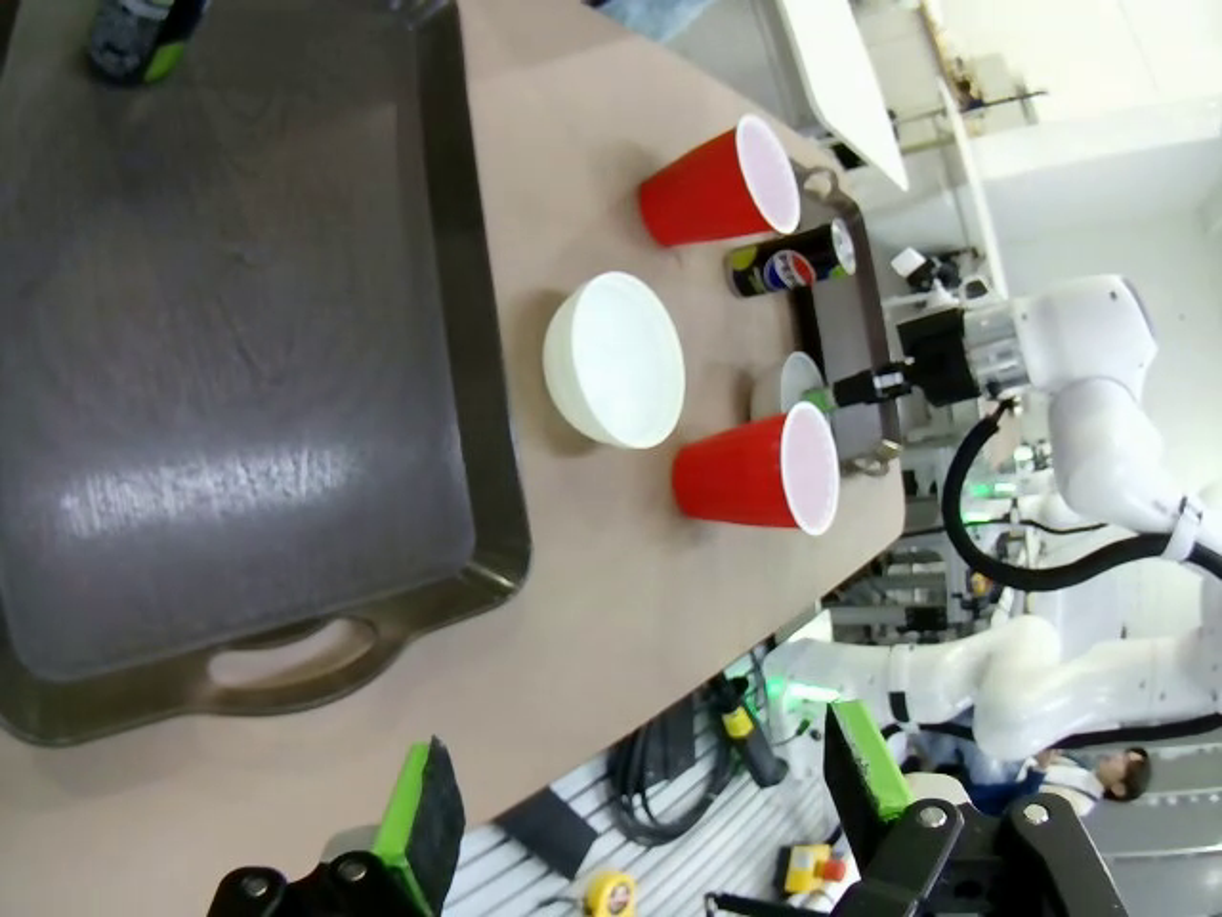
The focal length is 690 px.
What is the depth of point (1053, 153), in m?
3.00
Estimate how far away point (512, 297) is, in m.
0.42
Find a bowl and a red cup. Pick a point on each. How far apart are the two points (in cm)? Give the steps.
Bowl: pixel (613, 354), depth ~ 43.7 cm
Red cup: pixel (732, 190), depth ~ 44.9 cm
Offset in the image plane ~ 14.7 cm
Depth offset = 44.9 - 43.7 = 1.2 cm
Total distance = sqrt(offset in the image plane**2 + depth offset**2) = sqrt(14.7**2 + 1.2**2) = 14.7 cm
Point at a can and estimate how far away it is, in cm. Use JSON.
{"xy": [791, 262], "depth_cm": 56.7}
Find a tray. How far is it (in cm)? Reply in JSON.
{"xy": [256, 444], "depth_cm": 29.2}
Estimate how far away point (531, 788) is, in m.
0.40
